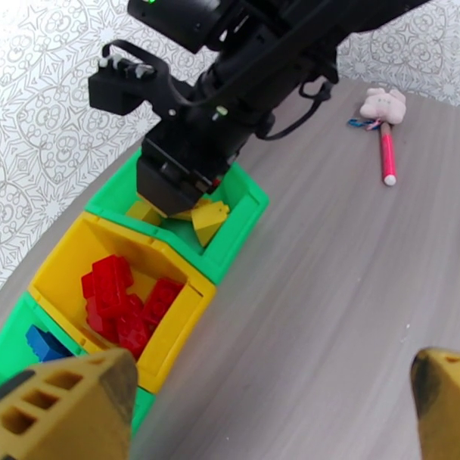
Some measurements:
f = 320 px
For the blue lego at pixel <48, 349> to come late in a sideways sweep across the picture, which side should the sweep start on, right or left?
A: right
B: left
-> A
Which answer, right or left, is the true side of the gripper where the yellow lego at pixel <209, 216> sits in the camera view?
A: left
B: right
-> A
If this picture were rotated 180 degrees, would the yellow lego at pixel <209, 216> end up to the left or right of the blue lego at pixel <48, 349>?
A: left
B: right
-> A
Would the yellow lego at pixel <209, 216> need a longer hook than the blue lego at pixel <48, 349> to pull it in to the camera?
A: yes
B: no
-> A
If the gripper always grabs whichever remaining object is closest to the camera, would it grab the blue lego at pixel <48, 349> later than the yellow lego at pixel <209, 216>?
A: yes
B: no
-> B
